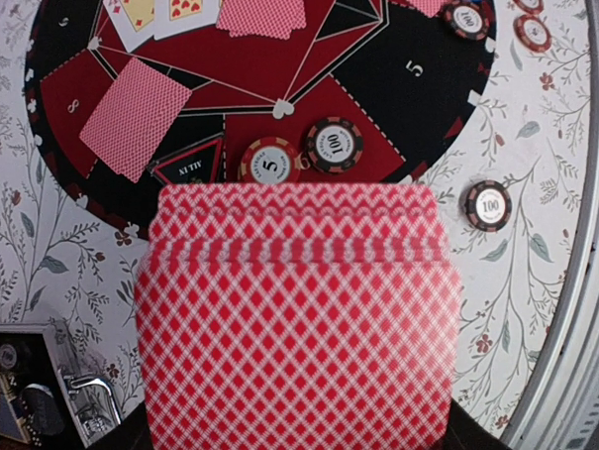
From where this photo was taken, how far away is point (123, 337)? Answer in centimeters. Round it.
Approx. 26 cm
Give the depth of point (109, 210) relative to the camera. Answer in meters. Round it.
Approx. 0.25 m
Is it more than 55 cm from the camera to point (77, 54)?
Nope
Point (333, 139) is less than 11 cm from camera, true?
Nope
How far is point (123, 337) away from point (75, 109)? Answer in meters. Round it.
Approx. 0.21 m
